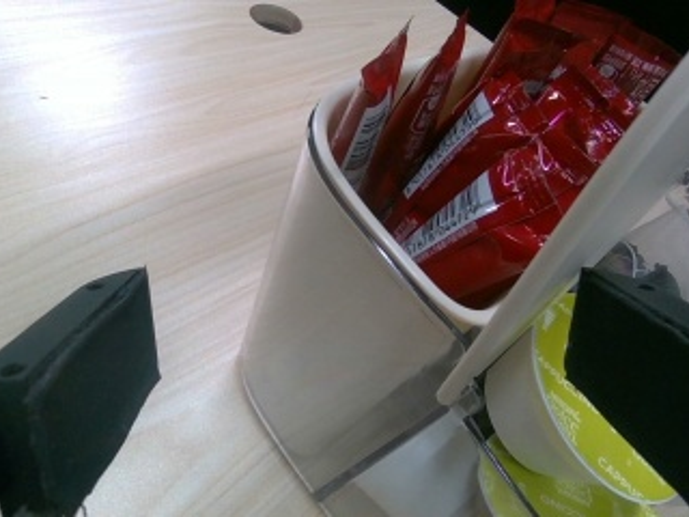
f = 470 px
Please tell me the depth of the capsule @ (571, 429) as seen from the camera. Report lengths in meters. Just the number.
0.117
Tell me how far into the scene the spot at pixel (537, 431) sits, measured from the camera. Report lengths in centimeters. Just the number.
12.2
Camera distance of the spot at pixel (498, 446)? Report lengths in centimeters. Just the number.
14.1
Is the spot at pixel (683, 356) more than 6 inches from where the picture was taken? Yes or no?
no
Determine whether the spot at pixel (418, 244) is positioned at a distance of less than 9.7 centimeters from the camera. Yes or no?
no
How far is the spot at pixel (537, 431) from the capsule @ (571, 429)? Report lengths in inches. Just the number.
0.3
